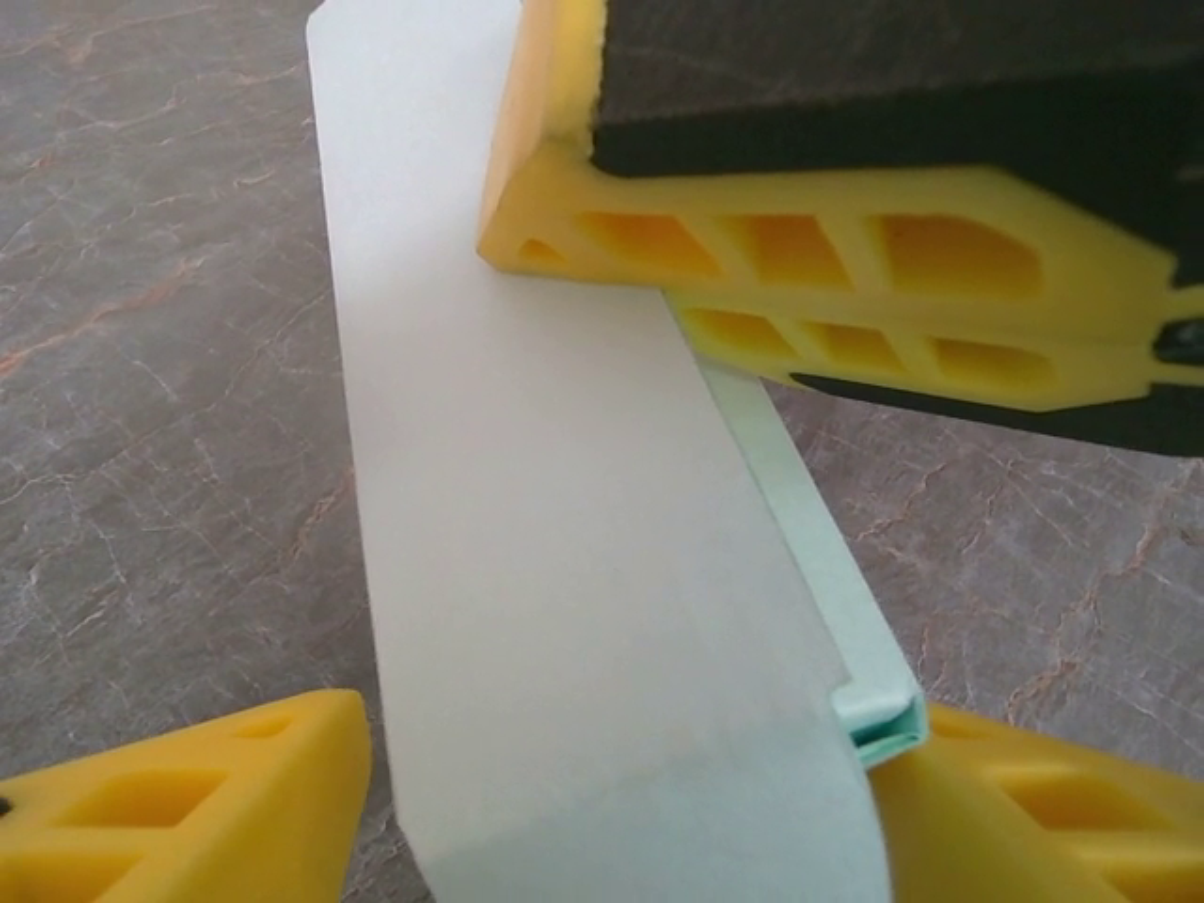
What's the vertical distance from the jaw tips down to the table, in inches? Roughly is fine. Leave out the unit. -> 3
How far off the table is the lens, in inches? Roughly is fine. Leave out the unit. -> 7
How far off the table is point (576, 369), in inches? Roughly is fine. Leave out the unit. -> 5
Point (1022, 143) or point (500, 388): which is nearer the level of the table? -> point (500, 388)
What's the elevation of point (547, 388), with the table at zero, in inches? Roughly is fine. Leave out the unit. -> 4
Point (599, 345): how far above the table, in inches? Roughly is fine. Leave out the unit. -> 5
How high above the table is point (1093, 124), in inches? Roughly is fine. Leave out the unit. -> 6
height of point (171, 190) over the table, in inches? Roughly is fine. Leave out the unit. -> 0
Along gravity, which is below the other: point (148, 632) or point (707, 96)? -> point (148, 632)
